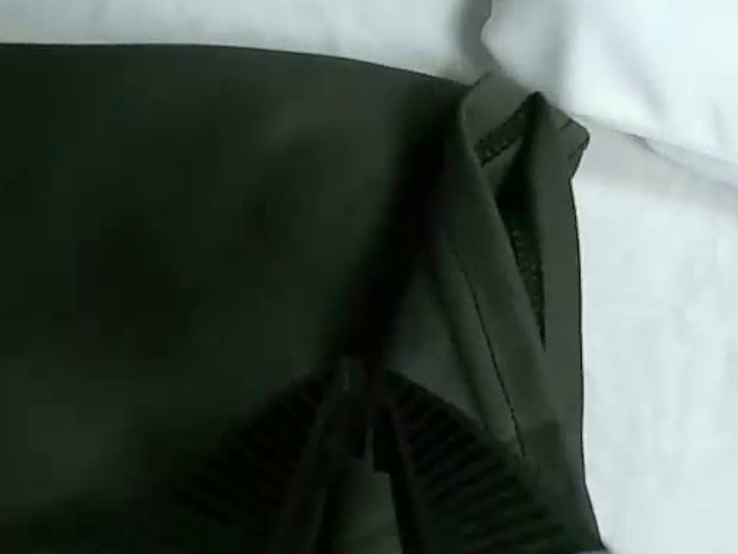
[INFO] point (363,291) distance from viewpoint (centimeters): 17.9
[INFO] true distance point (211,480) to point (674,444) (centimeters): 14.8
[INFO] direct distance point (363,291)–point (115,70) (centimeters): 8.8
